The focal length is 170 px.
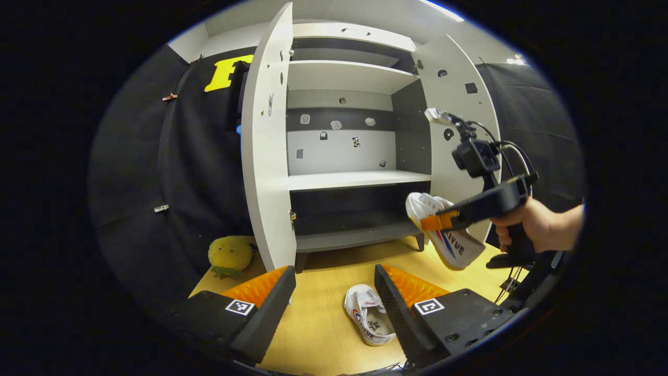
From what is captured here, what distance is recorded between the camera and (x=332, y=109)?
0.643 meters

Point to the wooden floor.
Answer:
[323, 334]

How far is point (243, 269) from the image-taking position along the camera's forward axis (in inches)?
17.61

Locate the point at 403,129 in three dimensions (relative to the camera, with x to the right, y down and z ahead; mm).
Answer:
(296, -293, 627)

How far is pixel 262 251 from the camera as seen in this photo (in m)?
0.189

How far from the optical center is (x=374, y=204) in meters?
0.762

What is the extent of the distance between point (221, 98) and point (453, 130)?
104.2cm

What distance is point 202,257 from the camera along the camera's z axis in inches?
27.65

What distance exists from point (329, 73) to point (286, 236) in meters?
0.616

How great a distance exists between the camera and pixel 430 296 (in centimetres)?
7.3

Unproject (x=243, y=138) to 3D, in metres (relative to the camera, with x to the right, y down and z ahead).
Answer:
(-0.100, -0.065, 0.159)

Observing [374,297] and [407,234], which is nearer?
[374,297]

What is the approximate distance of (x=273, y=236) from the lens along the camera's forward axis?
0.721 ft

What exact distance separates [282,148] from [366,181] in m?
0.242

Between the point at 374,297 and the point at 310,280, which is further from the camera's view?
the point at 310,280

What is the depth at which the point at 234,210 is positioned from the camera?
2.468 ft

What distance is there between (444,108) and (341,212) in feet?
1.948

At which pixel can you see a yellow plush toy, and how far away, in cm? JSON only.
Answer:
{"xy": [229, 255], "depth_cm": 42.7}

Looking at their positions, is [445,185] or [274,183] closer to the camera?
[274,183]
